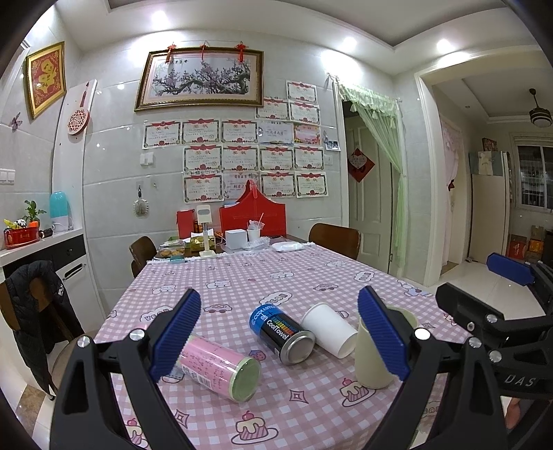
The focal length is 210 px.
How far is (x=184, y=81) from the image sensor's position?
3.849ft

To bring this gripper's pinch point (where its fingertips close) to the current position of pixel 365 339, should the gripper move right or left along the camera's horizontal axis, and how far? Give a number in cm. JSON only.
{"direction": "right", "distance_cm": 10.3}

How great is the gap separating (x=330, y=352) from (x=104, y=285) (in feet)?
5.49

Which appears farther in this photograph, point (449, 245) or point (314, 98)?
point (449, 245)

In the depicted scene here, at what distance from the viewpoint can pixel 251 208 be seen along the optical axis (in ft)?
4.22

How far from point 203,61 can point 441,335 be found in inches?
77.75

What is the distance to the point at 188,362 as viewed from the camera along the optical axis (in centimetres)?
22.6

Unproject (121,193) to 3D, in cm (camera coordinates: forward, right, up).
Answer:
(116.8, -107.8, 26.1)

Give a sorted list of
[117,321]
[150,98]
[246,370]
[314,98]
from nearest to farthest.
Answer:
1. [246,370]
2. [117,321]
3. [150,98]
4. [314,98]

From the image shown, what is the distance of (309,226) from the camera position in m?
1.69

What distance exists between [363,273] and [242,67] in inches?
65.45

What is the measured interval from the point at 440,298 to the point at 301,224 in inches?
61.58

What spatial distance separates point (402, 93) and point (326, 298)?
2592 millimetres

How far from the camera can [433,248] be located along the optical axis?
1838mm

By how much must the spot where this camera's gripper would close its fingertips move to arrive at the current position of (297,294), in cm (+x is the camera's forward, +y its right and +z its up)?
(42.2, 5.1, -13.2)

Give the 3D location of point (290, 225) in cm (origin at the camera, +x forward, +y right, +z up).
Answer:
(163.3, 9.5, 4.4)

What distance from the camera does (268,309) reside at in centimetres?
35.5

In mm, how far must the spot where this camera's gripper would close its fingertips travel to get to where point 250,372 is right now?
178

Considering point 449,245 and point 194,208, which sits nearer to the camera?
point 194,208

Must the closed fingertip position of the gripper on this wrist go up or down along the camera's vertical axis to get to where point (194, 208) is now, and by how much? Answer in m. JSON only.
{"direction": "up", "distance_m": 0.194}

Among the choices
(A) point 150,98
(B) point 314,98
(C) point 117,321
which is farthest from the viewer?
(B) point 314,98

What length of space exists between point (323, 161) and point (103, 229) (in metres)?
1.79

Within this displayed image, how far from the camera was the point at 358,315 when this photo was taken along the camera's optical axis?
0.42 meters

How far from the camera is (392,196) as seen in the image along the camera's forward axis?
217.5 cm

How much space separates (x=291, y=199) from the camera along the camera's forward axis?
160.5 centimetres

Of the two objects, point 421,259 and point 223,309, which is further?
point 421,259

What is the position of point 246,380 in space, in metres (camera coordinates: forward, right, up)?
(0.218, -0.040, -0.186)
